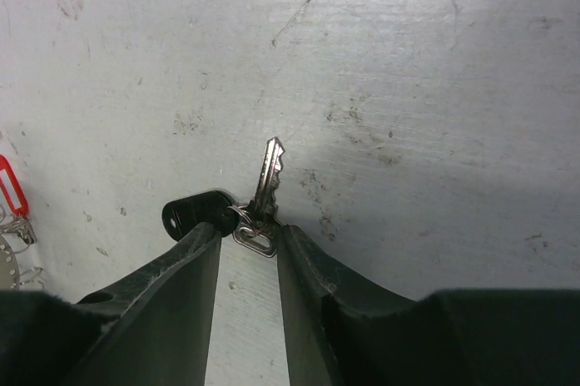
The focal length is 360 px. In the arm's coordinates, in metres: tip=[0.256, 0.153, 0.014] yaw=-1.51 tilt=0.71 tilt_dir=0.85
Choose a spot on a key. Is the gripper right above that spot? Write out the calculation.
Key: pixel (258, 225)
Going straight down, the gripper lands at: (257, 221)
Gap right in the picture ≈ 0.001 m
Gap up in the picture ≈ -0.002 m
Picture right, in the arm's axes = (cos(yaw), sin(yaw)) = (cos(-1.51), sin(-1.51)) = (0.061, -0.998)
Picture up, in the arm's axes = (-sin(yaw), cos(yaw)) = (0.998, 0.061)
Move = gap right · picture right + gap up · picture up = 0.001 · (0.061, -0.998) + (-0.002) · (0.998, 0.061) = (-0.002, -0.001) m
Goal = tip + move = (0.256, 0.153) + (-0.002, -0.001) = (0.254, 0.152) m
Distance to move = √((-0.002)² + (-0.001)²) = 0.002 m
Lined up (within 0.02 m)? 0.002 < 0.02, so yes
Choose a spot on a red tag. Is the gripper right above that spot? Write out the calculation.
Red tag: pixel (3, 173)
Going straight down, the gripper lands at: (257, 221)
Gap right in the picture ≈ -0.218 m
Gap up in the picture ≈ -0.021 m, after correcting for the viewing angle (in raw pixels, the point is above the landing spot)
Picture right, in the arm's axes = (cos(yaw), sin(yaw)) = (cos(-1.51), sin(-1.51)) = (0.061, -0.998)
Picture up, in the arm's axes = (-sin(yaw), cos(yaw)) = (0.998, 0.061)
Move = gap right · picture right + gap up · picture up = -0.218 · (0.061, -0.998) + (-0.021) · (0.998, 0.061) = (-0.034, 0.216) m
Goal = tip + move = (0.256, 0.153) + (-0.034, 0.216) = (0.222, 0.369) m
Distance to move = √((-0.034)² + 0.216²) = 0.219 m
Lined up (within 0.02 m)? 0.219 ≥ 0.02, so no
